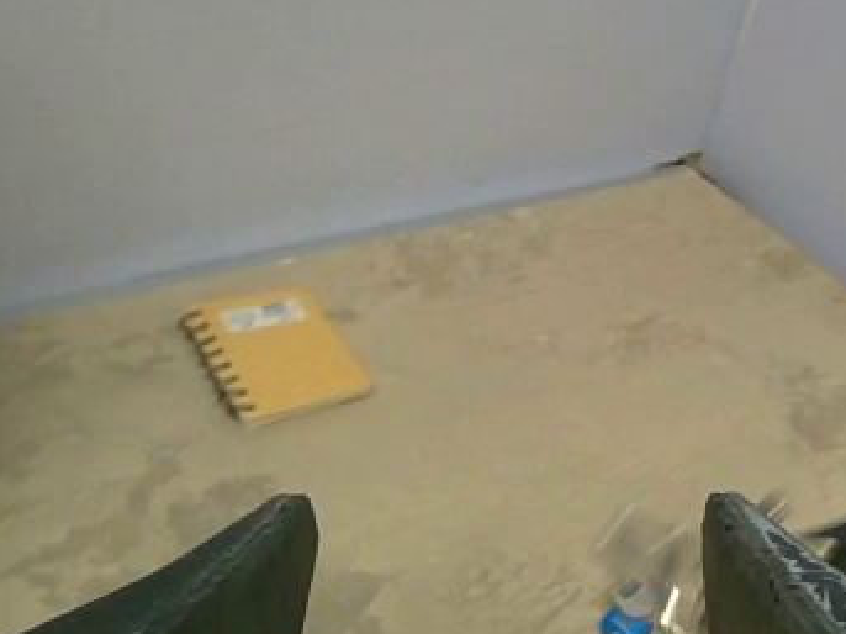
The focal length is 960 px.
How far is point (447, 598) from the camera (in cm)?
48.7
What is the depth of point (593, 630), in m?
0.49
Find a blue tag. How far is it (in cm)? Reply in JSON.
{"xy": [627, 630], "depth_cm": 49.2}
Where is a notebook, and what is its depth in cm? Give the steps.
Location: (277, 358)
Opposite edges: (208, 370), (339, 336)
Apparent size = √((339 − 208)² + (370 − 336)²) = 135 px
True size ≈ 8.2 cm
Depth = focal length × true size ÷ apparent size = 960 × 8.2 ÷ 135 = 58.3 cm
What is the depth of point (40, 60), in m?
0.53
